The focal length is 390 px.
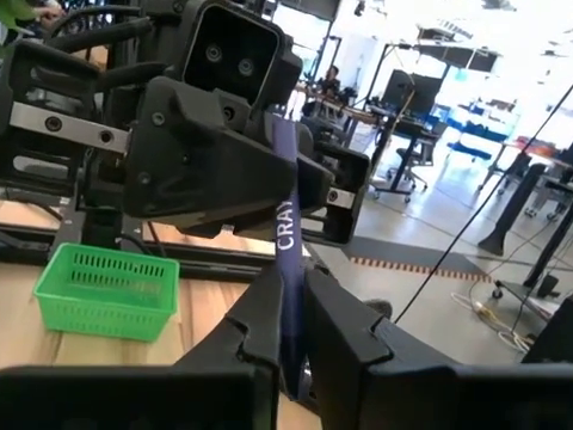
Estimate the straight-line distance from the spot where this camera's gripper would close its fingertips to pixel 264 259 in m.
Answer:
0.583

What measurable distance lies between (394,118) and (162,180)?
4554mm

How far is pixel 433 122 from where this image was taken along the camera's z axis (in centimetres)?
477.8

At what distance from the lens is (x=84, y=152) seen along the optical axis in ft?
0.524

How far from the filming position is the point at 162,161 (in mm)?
154

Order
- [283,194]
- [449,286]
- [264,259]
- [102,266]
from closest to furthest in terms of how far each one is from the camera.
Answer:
1. [283,194]
2. [102,266]
3. [264,259]
4. [449,286]

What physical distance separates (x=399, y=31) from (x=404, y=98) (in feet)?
3.590

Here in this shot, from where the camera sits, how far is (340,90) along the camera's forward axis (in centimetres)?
484.9

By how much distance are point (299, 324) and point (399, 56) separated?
524.3 centimetres

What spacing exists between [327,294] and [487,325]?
294.4 cm

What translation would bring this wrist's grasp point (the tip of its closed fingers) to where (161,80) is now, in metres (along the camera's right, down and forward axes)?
(-0.051, -0.072, 0.039)

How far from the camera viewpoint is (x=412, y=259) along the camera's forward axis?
327.9 cm

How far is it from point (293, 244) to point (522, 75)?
5535 mm

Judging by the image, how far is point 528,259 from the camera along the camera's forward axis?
4.037 metres

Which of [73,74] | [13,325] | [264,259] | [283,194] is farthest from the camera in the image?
[264,259]

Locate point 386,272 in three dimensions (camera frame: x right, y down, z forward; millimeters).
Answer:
(730, 429, 2924)

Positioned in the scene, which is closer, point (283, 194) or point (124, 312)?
point (283, 194)

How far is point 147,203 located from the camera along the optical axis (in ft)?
0.504

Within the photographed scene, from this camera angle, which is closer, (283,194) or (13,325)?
(283,194)

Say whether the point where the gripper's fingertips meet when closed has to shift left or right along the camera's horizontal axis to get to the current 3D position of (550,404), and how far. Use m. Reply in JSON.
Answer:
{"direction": "right", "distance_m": 0.022}

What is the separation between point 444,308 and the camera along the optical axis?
2665mm

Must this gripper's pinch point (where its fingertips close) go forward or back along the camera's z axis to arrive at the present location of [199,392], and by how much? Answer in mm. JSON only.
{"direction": "back", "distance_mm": 75}

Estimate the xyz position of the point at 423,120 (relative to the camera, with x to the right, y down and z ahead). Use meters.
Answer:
(1.566, -1.095, 4.589)

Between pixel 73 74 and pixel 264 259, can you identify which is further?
pixel 264 259

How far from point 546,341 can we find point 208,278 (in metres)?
1.914

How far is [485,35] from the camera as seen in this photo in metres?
4.719

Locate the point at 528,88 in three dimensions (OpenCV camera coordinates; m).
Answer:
(2.776, -1.452, 4.652)
